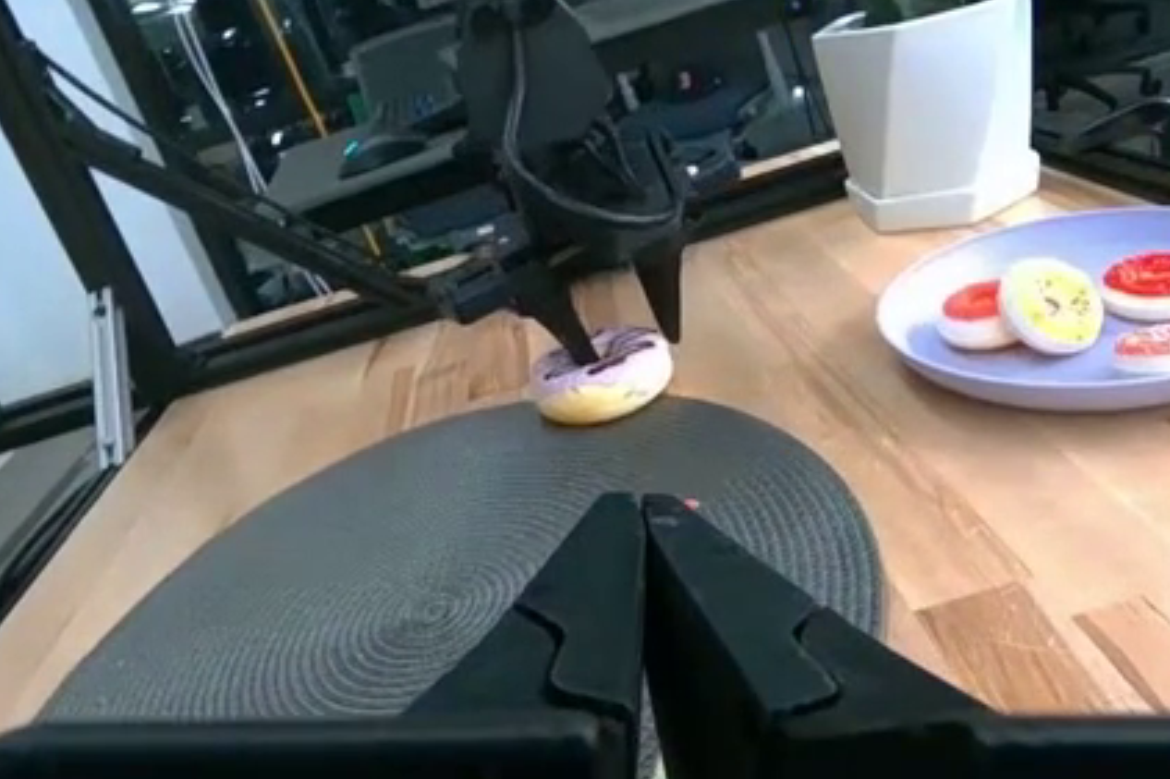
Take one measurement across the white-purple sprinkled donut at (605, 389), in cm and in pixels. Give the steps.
Real span ≈ 7.9 cm
Edges: (539, 405), (669, 348)
Apparent span = √((669 - 539)² + (405 - 348)²) = 142 px
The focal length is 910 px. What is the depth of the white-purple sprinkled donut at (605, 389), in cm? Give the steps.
Distance = focal length · real span / apparent span = 910 · 7.9 / 142 = 50.6 cm
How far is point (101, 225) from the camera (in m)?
0.711
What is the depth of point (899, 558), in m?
0.340
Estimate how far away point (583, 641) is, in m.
0.068
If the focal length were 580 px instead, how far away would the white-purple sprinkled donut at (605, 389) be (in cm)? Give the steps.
Distance = focal length · real span / apparent span = 580 · 7.9 / 142 = 32.3 cm
